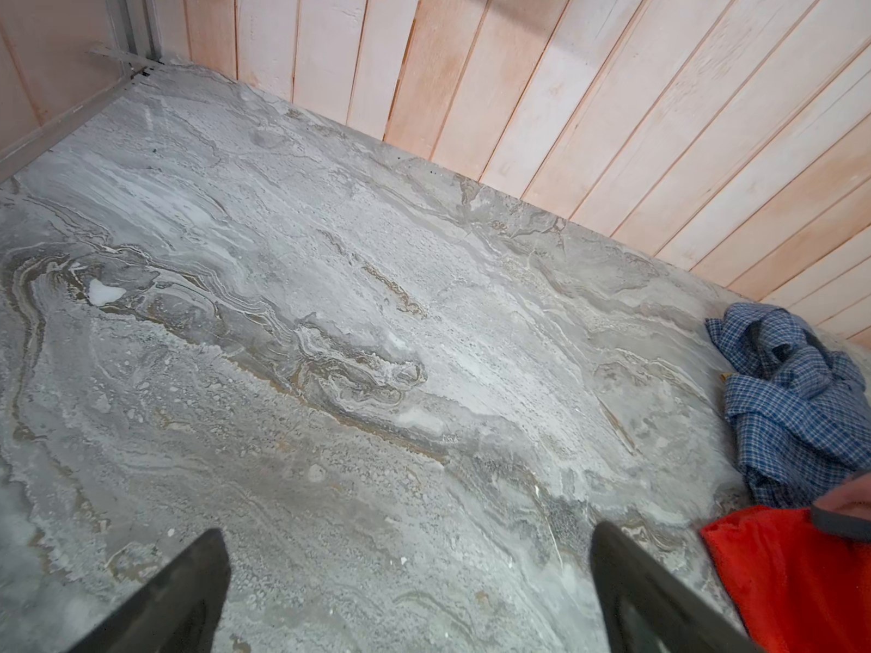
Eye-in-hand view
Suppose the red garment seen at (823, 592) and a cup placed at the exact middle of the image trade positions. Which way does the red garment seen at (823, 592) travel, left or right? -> left
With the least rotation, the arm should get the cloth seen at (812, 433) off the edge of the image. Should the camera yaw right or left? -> left
